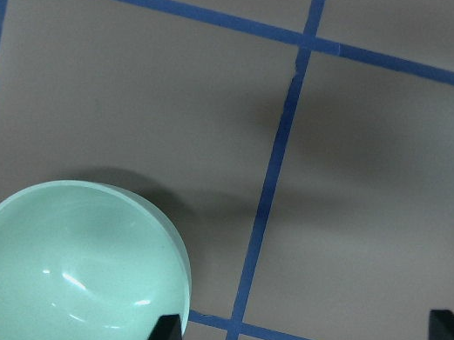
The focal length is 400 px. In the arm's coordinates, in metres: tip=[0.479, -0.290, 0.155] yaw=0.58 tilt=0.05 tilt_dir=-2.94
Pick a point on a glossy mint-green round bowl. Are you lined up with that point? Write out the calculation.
Glossy mint-green round bowl: at (82, 280)
Spot straight below the gripper: (297, 229)
Error right in the picture: about -0.170 m
Error up in the picture: about -0.035 m
Picture right, in the arm's axes = (cos(yaw), sin(yaw)) = (cos(0.58), sin(0.58)) = (0.836, 0.548)
Picture up, in the arm's axes = (-sin(yaw), cos(yaw)) = (-0.548, 0.836)
Move = error right * picture right + error up * picture up = -0.170 * (0.836, 0.548) + (-0.035) * (-0.548, 0.836) = (-0.123, -0.122) m
Target = tip + move = (0.479, -0.290) + (-0.123, -0.122) = (0.356, -0.412) m
Length of the move = sqrt((-0.123)^2 + (-0.122)^2) = 0.173 m
Lined up (within 0.02 m)? 0.173 >= 0.02, so no
